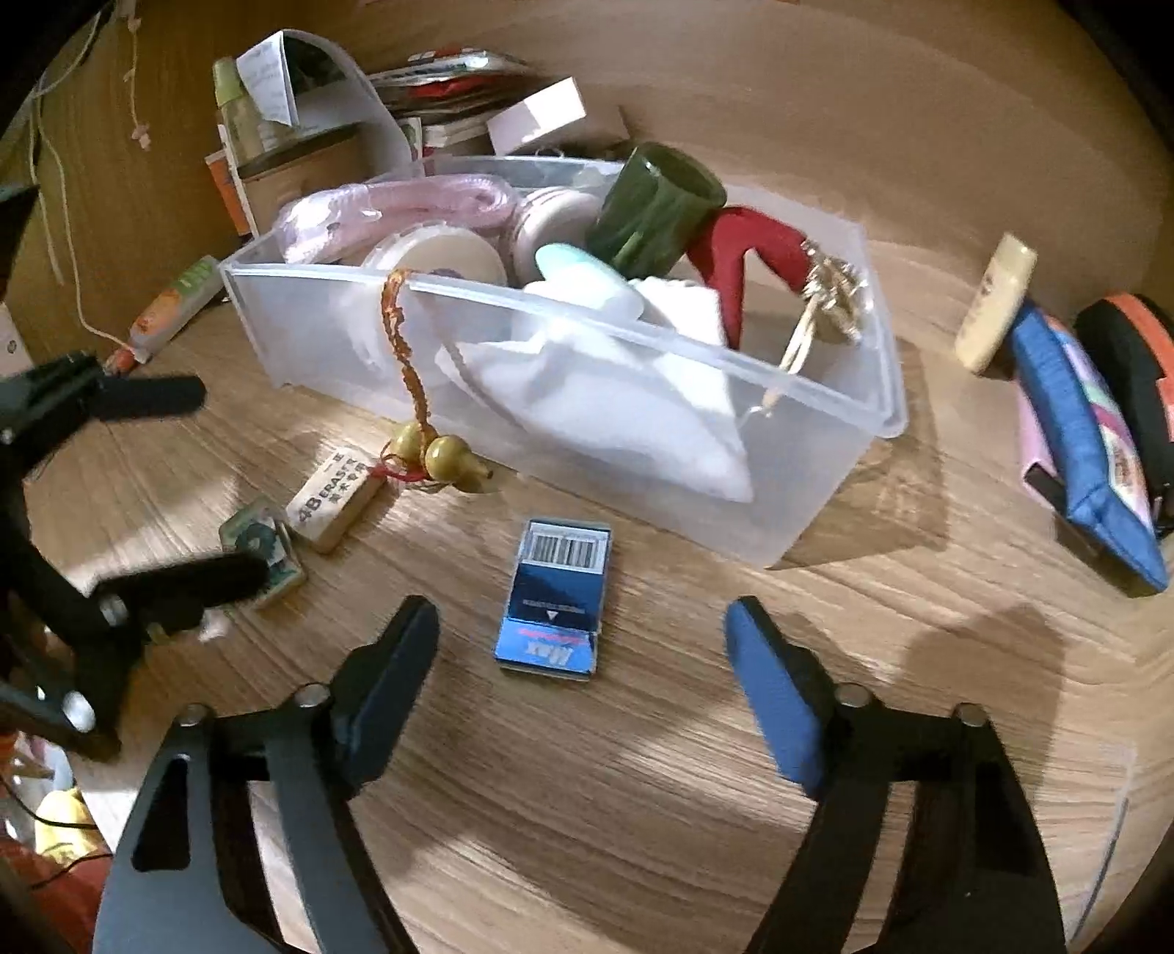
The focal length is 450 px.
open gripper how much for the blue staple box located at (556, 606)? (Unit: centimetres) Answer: approx. 2.7 cm
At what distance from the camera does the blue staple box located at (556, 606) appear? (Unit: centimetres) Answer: approx. 12.4 cm
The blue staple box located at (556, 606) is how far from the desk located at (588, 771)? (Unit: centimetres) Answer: approx. 4.7 cm
